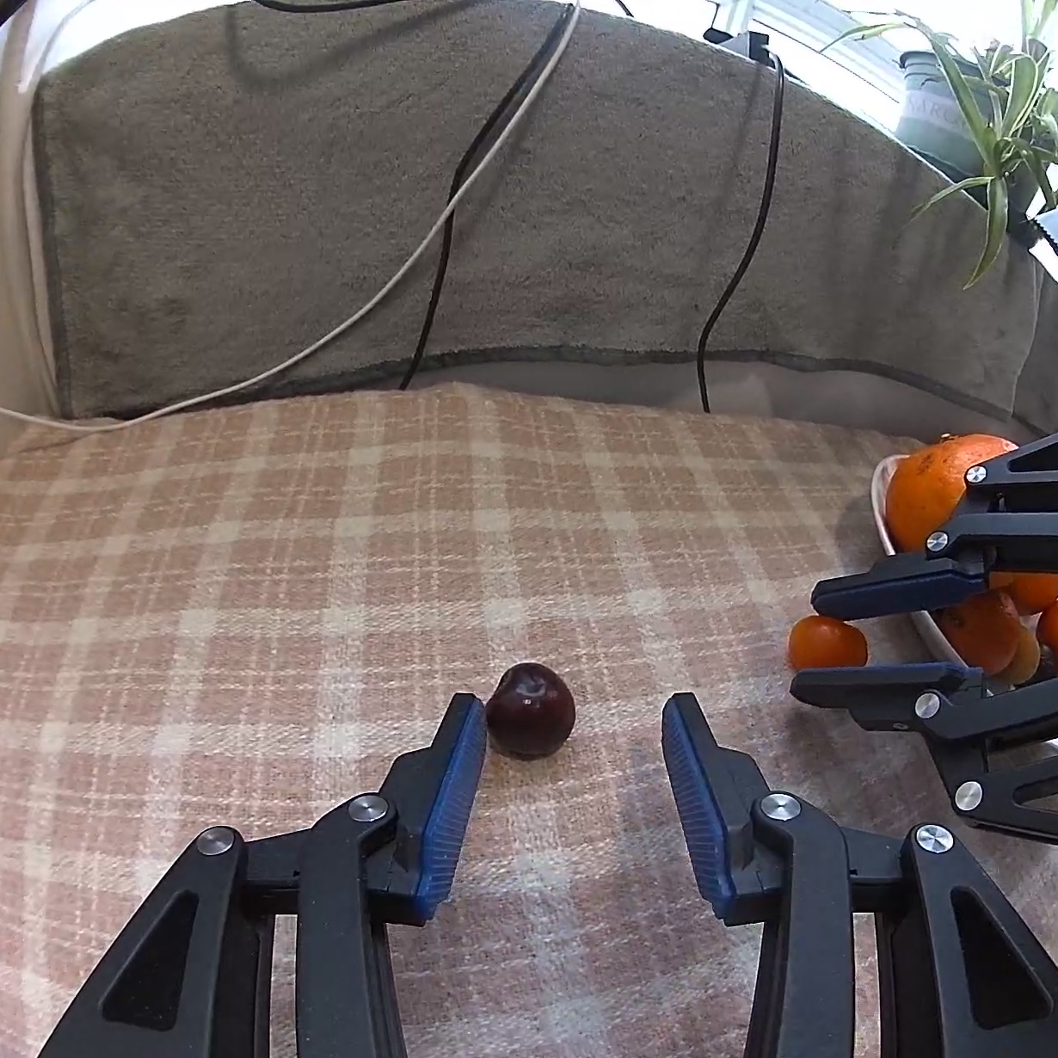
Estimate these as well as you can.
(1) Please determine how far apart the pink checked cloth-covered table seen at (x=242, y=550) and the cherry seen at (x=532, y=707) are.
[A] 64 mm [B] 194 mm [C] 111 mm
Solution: [C]
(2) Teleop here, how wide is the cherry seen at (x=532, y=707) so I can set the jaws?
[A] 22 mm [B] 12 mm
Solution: [A]
